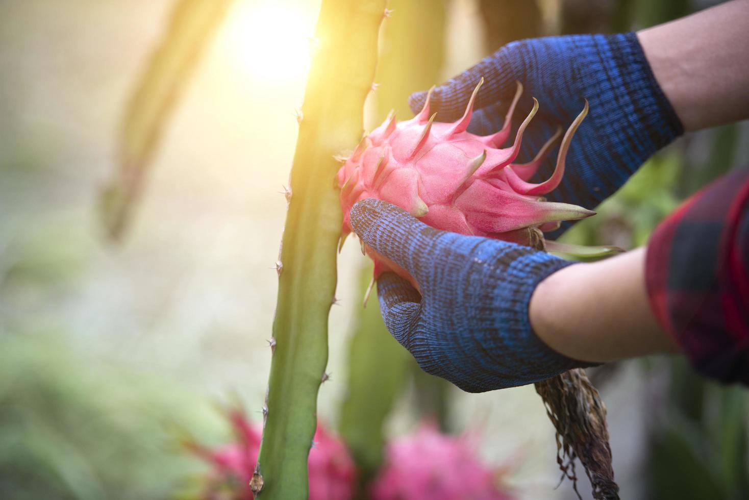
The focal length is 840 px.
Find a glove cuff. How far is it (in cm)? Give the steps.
Location: (643, 94)
Edges: (617, 34), (664, 145)
Span in the image = sqrt((664 - 617)**2 + (145 - 34)**2) = 121 px
True span ~ 7.5 cm
Depth = focal length * true span / span in the image = 840 * 7.5 / 121 = 52.1 cm
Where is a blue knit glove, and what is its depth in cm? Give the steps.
Location: (559, 100)
Edges: (411, 96), (681, 131)
Span in the image = sqrt((681 - 411)**2 + (131 - 96)**2) = 272 px
True span ~ 17.0 cm
Depth = focal length * true span / span in the image = 840 * 17.0 / 272 = 52.5 cm
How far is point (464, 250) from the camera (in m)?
0.388
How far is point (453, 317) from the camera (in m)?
0.393
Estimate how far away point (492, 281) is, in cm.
37.4
